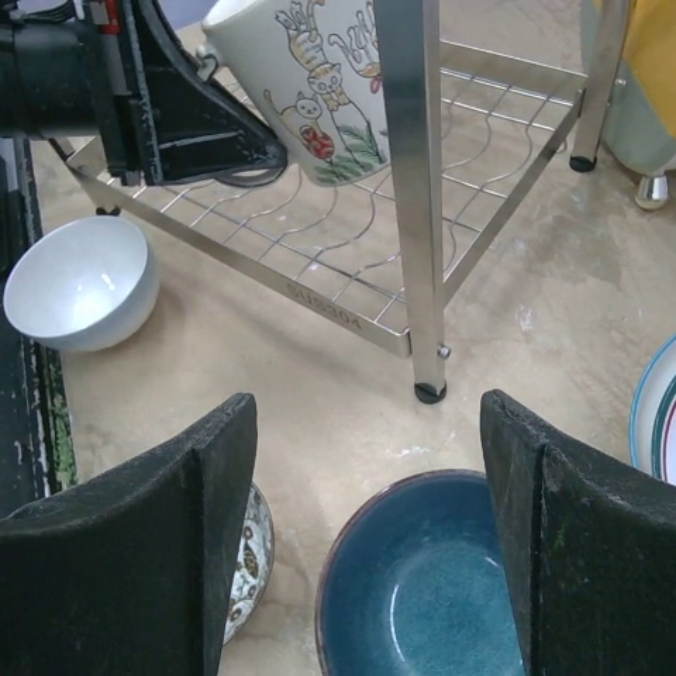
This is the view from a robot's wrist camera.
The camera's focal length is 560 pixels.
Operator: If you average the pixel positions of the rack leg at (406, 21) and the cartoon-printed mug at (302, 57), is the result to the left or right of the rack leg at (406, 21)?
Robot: Left.
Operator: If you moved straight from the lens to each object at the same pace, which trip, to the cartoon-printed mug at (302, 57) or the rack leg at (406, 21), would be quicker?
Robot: The rack leg.
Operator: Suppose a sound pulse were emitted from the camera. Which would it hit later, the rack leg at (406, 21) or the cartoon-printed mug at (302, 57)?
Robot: The cartoon-printed mug.
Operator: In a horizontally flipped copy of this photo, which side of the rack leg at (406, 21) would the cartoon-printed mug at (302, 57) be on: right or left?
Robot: Right.
